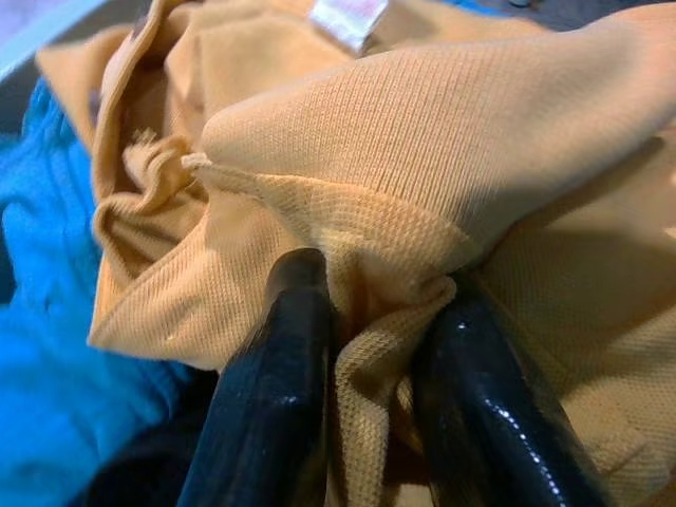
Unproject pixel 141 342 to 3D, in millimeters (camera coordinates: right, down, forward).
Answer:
(-56, 25, 119)

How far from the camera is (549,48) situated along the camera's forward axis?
0.070 metres

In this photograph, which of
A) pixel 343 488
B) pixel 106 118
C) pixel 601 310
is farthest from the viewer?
pixel 106 118

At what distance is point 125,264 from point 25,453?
0.283ft

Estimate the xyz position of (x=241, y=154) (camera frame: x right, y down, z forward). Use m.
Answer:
(-0.020, -0.020, 0.087)

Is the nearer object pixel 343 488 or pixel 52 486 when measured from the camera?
pixel 343 488

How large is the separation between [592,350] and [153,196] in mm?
124

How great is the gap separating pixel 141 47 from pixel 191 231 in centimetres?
8.3

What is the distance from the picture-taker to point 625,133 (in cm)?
7.5

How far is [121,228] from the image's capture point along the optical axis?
13.7 centimetres

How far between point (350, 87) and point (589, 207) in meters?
0.058

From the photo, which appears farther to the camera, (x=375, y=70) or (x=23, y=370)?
(x=23, y=370)

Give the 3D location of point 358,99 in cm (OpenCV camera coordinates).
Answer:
(0.3, -2.5, 6.9)

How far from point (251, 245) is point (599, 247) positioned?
0.079 meters

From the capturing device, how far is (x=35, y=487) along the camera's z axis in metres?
0.152

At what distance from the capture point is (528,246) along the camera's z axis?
0.090 meters

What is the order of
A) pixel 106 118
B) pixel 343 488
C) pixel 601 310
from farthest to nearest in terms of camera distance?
pixel 106 118 > pixel 601 310 > pixel 343 488

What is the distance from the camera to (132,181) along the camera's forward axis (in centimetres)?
15.1

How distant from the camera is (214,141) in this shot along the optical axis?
0.094 m

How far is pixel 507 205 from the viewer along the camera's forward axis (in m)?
0.068

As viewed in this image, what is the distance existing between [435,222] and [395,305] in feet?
0.047

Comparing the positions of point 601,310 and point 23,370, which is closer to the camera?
point 601,310

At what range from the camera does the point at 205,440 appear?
0.179 feet
